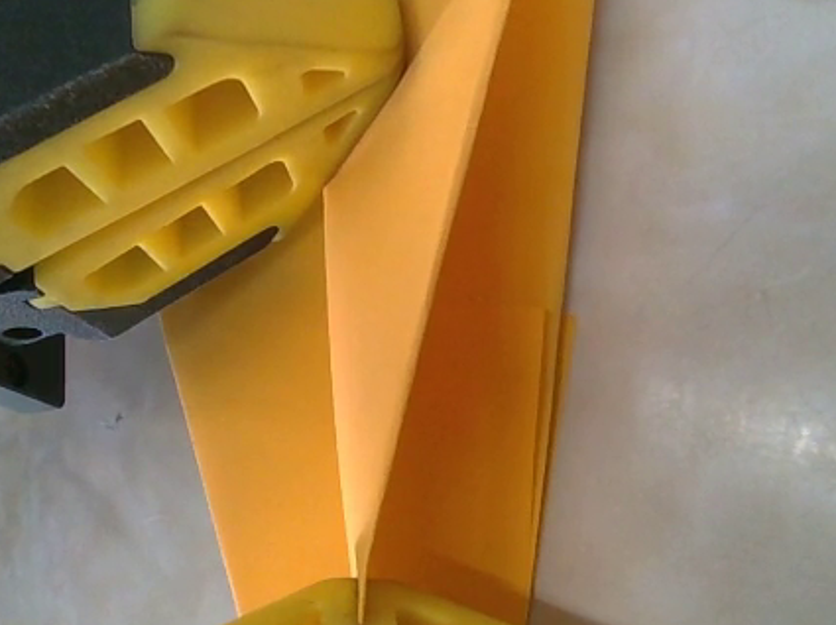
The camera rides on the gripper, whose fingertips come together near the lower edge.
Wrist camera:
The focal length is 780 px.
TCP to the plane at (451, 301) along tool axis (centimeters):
2.6
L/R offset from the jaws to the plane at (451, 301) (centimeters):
1.3 right
